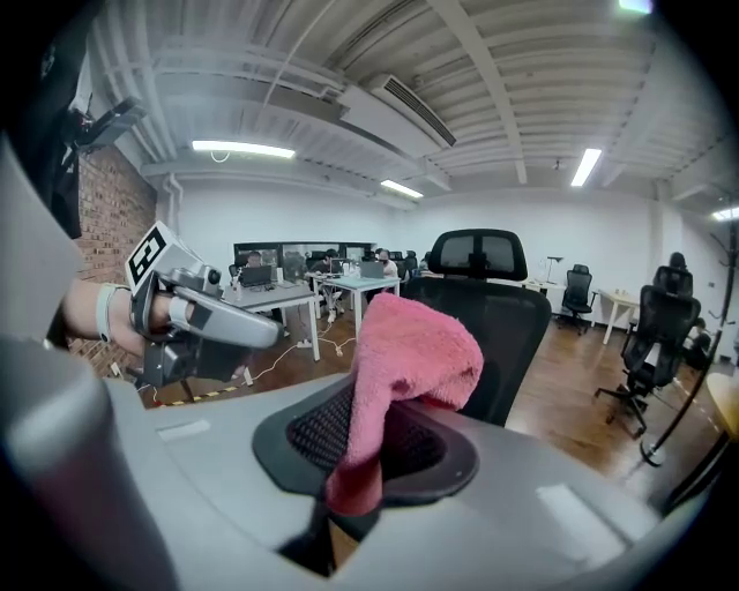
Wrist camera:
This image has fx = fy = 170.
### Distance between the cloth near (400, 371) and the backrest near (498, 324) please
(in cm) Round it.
About 53 cm apart.

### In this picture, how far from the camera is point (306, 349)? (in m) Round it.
It's about 1.91 m away.

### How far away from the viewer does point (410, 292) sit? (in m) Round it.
It's about 0.67 m away.

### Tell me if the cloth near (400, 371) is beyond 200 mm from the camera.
No.

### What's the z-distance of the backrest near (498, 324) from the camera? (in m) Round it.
The camera is 0.46 m from the backrest near (498, 324).

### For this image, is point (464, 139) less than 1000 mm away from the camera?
No.

